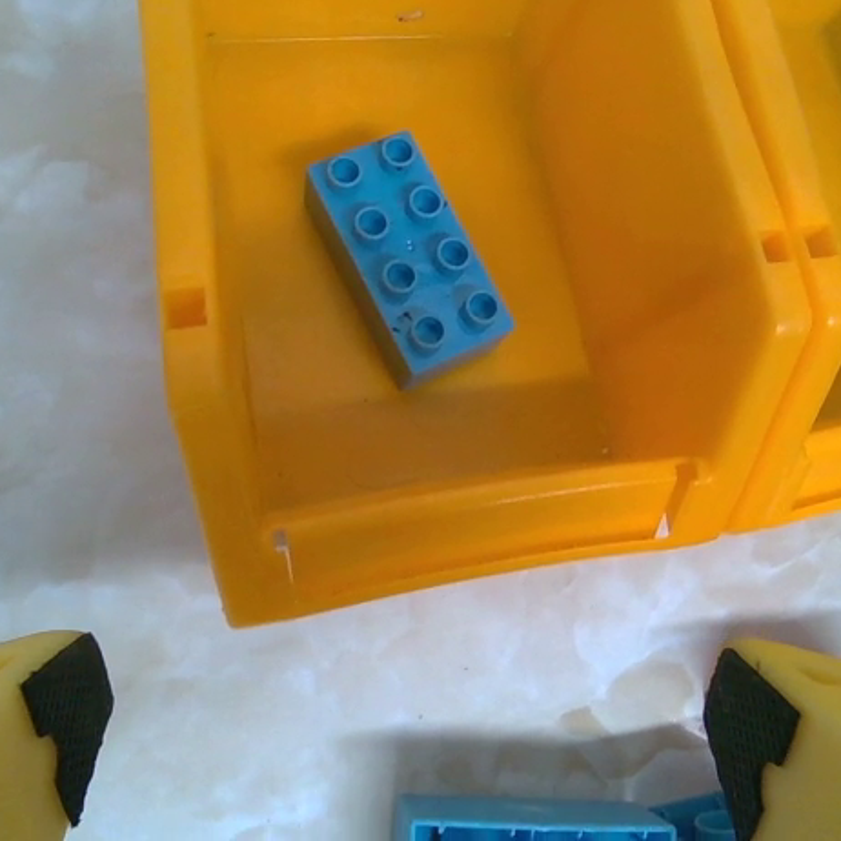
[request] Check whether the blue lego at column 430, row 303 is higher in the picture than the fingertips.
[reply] Yes.
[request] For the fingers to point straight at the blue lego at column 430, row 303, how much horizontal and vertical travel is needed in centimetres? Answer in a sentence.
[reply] The in-plane displacement between the gripper axis and the blue lego at column 430, row 303 amounts to 0.7 centimetres to the right and 1.4 centimetres up.
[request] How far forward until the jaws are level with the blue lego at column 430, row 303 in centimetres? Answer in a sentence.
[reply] Moving straight along its axis, the tool tip reaches the level of the blue lego at column 430, row 303 after 11.2 centimetres.
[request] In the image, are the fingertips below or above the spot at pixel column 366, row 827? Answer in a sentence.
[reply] In the image, the fingertips are above the spot at pixel column 366, row 827.
